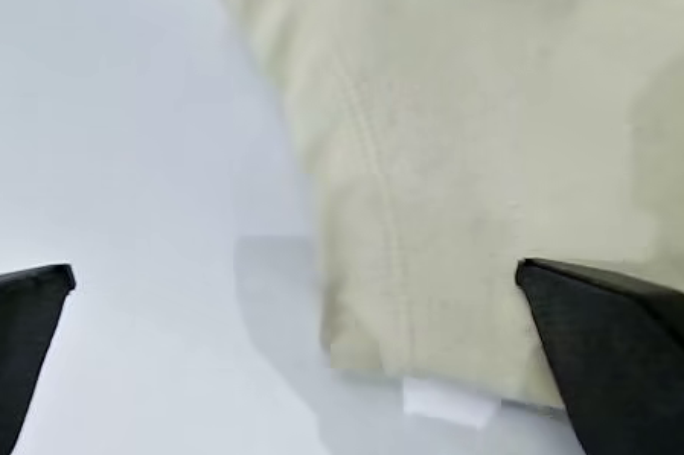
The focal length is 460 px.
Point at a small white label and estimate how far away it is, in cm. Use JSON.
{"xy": [448, 405], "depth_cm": 11.7}
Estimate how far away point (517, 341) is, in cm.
9.5
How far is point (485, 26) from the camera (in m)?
0.12
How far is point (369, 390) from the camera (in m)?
0.13
